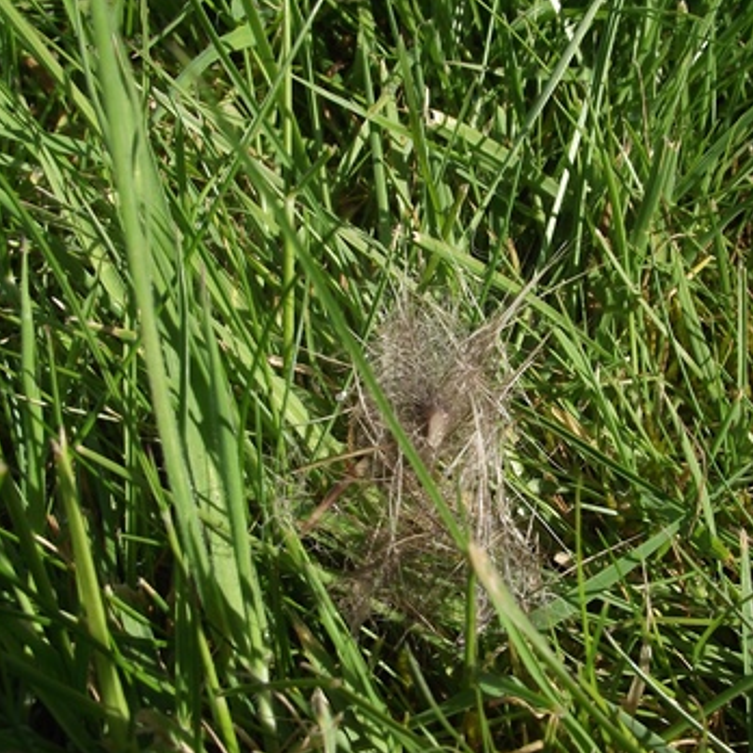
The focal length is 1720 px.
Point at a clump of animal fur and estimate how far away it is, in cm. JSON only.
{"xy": [451, 451], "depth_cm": 40.1}
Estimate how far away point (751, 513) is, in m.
0.416
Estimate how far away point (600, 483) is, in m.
0.413
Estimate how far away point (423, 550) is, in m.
0.385
